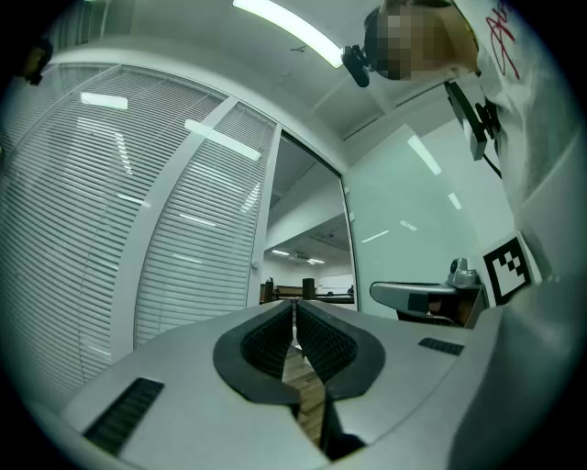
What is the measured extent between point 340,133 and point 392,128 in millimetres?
975

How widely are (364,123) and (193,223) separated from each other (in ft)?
10.242

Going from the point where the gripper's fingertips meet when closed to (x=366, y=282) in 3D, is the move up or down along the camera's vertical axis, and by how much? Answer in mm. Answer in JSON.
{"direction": "down", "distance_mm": 336}

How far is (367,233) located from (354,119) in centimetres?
235.1

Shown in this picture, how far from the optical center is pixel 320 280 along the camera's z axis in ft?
14.593

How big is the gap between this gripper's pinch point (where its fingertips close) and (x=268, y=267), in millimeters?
4470

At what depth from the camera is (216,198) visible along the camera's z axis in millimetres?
553

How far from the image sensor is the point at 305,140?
3.945 feet

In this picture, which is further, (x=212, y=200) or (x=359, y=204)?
(x=359, y=204)

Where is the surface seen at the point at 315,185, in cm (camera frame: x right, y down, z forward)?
(45.3, -101.5, 280.3)

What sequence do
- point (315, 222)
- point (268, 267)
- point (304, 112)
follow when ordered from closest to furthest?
point (304, 112) → point (315, 222) → point (268, 267)

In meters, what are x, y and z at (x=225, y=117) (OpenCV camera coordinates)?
(-0.455, -0.782, 0.704)

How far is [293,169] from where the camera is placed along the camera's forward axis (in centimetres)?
313.8

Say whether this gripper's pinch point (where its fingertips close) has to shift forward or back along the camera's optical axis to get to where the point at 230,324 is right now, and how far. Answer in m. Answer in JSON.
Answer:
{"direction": "back", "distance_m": 0.046}

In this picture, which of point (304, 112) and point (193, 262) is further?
point (304, 112)

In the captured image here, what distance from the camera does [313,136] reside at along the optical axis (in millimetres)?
1396

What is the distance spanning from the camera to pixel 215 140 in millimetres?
617

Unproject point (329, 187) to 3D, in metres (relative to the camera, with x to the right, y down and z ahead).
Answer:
(0.663, -0.850, 2.420)

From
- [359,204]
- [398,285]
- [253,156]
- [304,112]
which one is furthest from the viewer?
[304,112]

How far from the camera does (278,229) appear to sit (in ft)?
11.543

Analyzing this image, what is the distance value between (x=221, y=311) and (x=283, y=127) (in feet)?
4.651

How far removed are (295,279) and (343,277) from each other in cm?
170.9

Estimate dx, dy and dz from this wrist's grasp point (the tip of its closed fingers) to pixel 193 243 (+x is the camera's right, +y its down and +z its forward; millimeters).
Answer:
(-377, -17, 339)

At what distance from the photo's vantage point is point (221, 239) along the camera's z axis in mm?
520

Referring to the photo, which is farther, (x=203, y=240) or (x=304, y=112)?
(x=304, y=112)

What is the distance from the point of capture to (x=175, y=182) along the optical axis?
0.441 meters

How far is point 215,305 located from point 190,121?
3.104 feet
